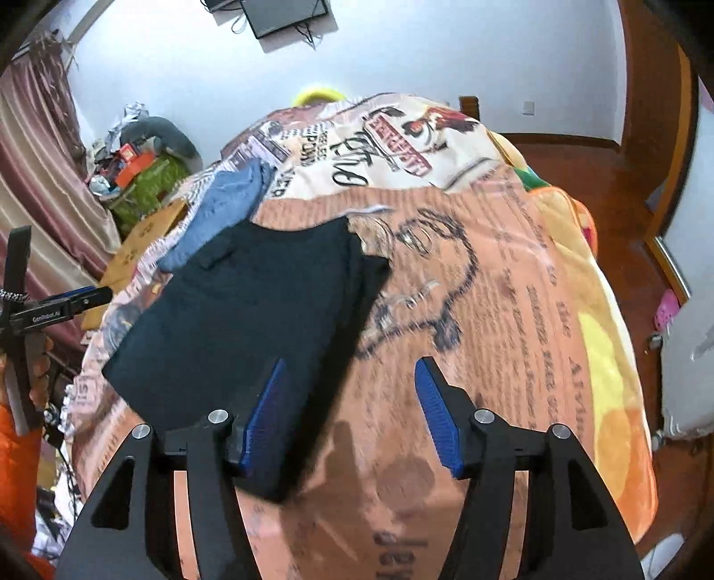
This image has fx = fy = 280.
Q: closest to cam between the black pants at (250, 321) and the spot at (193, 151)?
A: The black pants at (250, 321) sits closer.
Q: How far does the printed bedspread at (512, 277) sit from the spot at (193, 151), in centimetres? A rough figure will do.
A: Estimated: 193 centimetres.
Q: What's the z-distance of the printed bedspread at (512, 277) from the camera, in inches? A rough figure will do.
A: Depth: 10 inches.
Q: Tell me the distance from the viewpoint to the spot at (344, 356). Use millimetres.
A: About 204 millimetres from the camera.
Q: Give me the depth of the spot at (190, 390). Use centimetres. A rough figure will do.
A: Maybe 19 centimetres.
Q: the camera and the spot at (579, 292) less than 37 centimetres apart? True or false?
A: True.
